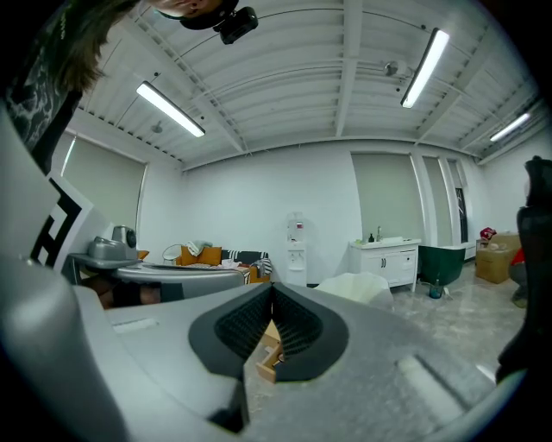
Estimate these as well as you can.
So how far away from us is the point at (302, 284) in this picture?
175.8 cm.
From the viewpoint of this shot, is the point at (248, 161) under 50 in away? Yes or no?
No.
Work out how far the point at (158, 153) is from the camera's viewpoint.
220.9 cm.
